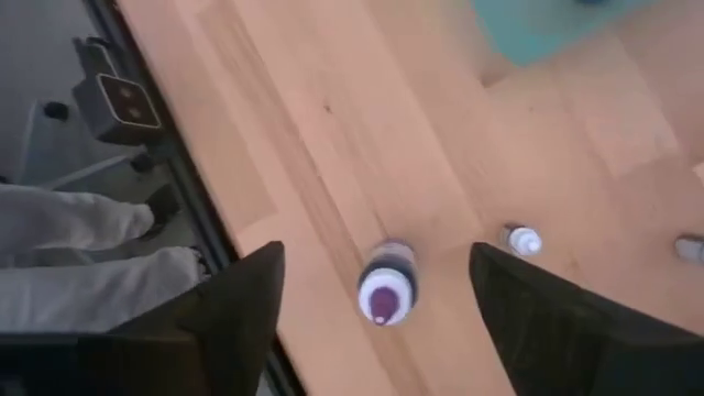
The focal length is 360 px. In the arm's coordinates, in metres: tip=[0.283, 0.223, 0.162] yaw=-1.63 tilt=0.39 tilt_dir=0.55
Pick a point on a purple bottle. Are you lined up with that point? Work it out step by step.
Purple bottle: pixel (387, 286)
Going straight down, the gripper lands at: (417, 214)
Error right in the image ≈ -0.009 m
Error up in the image ≈ -0.030 m
Image right, in the arm's axes = (cos(yaw), sin(yaw)) = (cos(-1.63), sin(-1.63)) = (-0.059, -0.998)
Image up, in the arm's axes = (-sin(yaw), cos(yaw)) = (0.998, -0.059)
Move = error right * image right + error up * image up = -0.009 * (-0.059, -0.998) + (-0.030) * (0.998, -0.059) = (-0.029, 0.011) m
Goal = tip + move = (0.283, 0.223) + (-0.029, 0.011) = (0.254, 0.234) m
Length of the move = sqrt((-0.029)^2 + 0.011^2) = 0.031 m
Lined up (within 0.02 m)? 0.031 >= 0.02, so no
